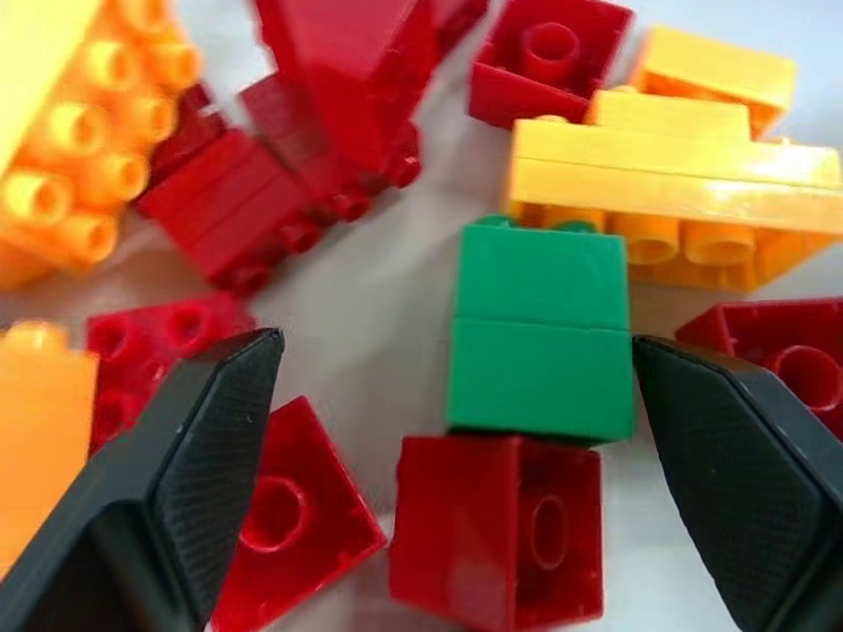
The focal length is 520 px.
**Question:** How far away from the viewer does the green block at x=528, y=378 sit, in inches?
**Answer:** Close to 3.5 inches.

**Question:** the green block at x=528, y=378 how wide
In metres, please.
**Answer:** Roughly 0.019 metres.

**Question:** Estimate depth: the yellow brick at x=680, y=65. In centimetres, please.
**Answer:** Somewhere near 10.6 centimetres.

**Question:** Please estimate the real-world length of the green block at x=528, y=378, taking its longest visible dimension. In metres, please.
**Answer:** I'd put the green block at x=528, y=378 at 0.031 metres.

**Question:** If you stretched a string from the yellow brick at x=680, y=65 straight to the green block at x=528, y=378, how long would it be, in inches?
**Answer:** My estimate is 2.9 inches.

